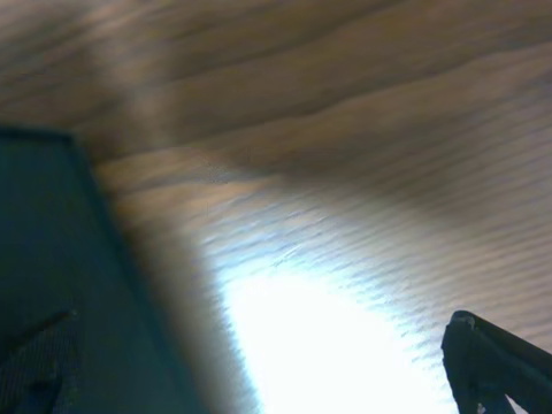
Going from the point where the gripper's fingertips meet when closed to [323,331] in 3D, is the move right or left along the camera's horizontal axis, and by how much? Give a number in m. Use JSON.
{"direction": "right", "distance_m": 0.024}

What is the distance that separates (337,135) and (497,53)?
6.4 cm

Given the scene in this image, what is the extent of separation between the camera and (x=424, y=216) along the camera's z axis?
0.147 m

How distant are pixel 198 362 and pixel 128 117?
10.9cm

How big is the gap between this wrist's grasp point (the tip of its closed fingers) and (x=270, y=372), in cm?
7.4

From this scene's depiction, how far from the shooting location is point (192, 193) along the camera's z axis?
15.2cm

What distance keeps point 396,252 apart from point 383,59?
7.4 cm

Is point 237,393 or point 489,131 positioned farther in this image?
point 237,393

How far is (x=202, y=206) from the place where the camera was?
0.152m

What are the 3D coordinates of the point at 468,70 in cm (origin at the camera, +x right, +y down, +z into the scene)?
(7.0, -5.0, 13.8)

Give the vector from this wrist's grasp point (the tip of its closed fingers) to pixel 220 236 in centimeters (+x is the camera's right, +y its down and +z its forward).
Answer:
(-1.9, -2.2, 5.9)

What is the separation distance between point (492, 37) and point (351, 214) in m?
0.081

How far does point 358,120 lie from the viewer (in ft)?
0.471

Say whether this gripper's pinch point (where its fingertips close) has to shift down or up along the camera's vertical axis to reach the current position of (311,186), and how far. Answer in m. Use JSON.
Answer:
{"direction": "up", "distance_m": 0.042}

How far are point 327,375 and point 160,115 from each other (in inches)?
5.04

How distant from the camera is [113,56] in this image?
0.482ft

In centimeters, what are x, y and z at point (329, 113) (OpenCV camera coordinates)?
(2.0, -3.6, 14.4)

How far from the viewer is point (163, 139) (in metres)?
0.150

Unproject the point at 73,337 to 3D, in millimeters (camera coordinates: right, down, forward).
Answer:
(-50, 32, 90)

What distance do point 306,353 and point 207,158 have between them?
9.1 centimetres

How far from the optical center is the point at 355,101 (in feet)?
0.468

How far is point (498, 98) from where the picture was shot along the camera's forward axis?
0.456 feet

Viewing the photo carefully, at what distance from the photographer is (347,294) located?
15.3 cm
